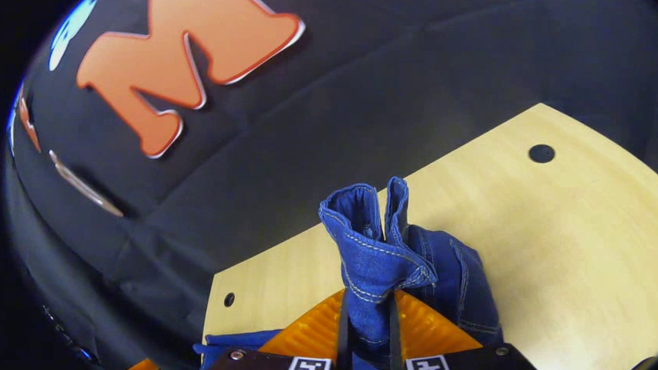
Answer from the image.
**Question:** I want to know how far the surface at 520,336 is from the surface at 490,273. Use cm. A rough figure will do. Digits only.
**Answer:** 8

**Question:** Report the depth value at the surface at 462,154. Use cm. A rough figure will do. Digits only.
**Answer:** 33

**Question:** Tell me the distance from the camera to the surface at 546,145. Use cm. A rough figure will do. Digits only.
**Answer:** 24

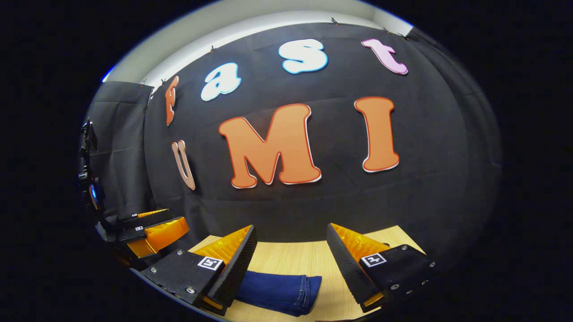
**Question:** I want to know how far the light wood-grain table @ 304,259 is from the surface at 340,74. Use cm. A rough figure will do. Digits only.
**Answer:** 81

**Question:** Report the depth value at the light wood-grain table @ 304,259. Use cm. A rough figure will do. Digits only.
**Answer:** 44

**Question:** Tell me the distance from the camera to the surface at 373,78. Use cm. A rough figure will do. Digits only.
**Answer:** 39

